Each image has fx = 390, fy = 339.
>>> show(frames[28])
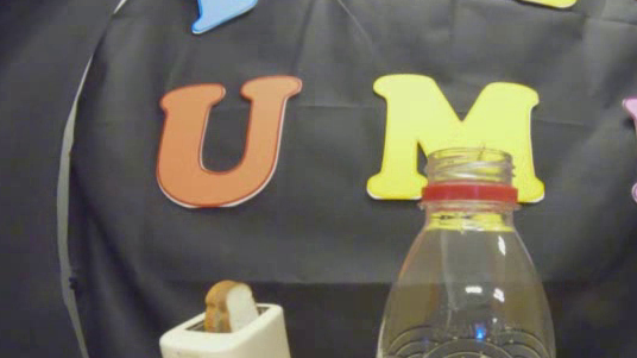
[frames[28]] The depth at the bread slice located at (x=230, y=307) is 50 centimeters.
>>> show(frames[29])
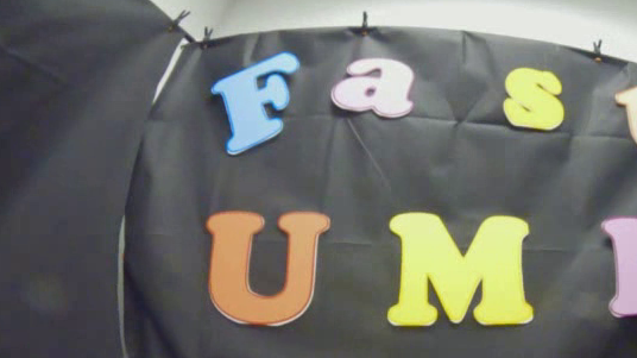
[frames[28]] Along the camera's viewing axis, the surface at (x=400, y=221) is 68 centimeters out.
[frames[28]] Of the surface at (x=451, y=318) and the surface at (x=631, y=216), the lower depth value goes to the surface at (x=451, y=318).
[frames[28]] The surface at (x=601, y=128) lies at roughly 67 centimeters from the camera.
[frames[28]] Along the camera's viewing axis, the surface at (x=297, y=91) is 78 centimeters out.
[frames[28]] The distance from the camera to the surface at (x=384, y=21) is 81 centimeters.
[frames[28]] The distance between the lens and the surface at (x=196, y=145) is 79 centimeters.
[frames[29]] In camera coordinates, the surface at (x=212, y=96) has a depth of 121 centimeters.
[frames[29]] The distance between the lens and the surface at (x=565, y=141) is 95 centimeters.
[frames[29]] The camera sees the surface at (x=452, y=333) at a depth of 75 centimeters.
